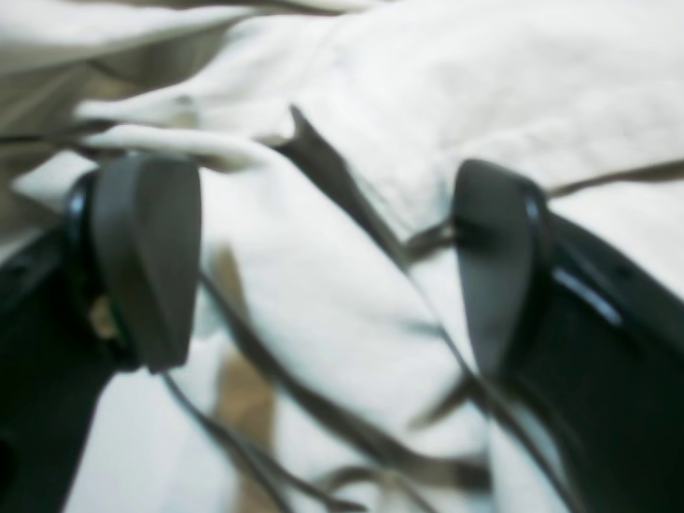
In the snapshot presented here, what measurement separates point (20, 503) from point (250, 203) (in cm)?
8.2

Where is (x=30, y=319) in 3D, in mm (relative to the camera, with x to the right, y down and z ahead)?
(-43, 9, 69)

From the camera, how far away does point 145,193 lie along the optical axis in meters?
0.08

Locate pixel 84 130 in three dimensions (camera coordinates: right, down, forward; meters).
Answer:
(-0.089, -0.044, 0.171)

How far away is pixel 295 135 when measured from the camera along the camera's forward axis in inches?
5.36

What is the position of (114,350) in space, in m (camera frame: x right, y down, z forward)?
(-0.039, 0.016, 0.087)

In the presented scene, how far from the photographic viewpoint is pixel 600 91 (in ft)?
0.39

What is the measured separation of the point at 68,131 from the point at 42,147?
0.68 inches

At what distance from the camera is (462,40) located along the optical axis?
0.12 meters

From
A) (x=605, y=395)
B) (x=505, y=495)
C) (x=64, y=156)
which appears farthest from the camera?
(x=64, y=156)

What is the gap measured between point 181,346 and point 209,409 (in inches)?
2.29

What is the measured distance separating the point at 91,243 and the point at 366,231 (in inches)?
2.62

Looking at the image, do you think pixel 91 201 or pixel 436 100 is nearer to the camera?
pixel 91 201

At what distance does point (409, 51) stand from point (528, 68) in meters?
0.03

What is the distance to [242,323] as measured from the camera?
14.1 centimetres

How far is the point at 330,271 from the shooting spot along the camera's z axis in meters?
0.12

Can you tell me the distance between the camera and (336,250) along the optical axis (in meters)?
0.12

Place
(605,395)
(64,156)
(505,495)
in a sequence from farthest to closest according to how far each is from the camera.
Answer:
(64,156) → (505,495) → (605,395)

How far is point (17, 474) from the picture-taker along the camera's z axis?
6.7 centimetres

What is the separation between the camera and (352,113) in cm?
12.2

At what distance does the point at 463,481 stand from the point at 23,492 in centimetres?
8.9

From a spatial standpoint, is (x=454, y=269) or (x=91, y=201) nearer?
(x=91, y=201)

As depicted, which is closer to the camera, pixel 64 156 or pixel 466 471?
pixel 466 471
